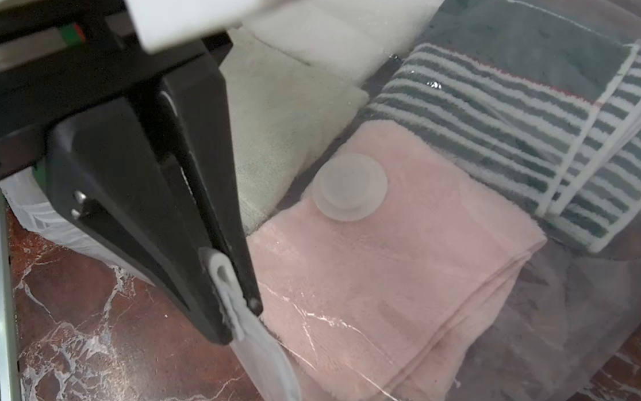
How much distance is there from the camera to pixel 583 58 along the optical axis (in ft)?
1.20

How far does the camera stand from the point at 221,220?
0.12m

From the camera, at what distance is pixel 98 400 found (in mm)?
264

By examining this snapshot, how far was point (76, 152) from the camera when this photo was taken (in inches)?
3.32

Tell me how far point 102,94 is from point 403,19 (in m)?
0.37

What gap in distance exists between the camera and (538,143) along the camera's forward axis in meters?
0.33

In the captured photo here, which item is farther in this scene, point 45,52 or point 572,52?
point 572,52

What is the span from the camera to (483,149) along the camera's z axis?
0.32m

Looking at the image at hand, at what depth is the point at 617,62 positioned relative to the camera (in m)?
0.36

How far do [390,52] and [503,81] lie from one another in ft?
0.34

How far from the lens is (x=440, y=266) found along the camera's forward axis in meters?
0.27

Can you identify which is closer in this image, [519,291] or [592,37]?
[519,291]

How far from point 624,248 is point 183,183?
0.32 m

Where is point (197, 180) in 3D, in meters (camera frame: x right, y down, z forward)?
(-0.038, -0.005, 0.114)

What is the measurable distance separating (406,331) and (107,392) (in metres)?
0.23

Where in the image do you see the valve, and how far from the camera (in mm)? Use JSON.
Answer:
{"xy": [349, 187], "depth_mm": 303}

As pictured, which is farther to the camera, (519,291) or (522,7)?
(522,7)

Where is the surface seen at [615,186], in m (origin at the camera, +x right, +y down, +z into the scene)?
(0.205, -0.007, 0.326)
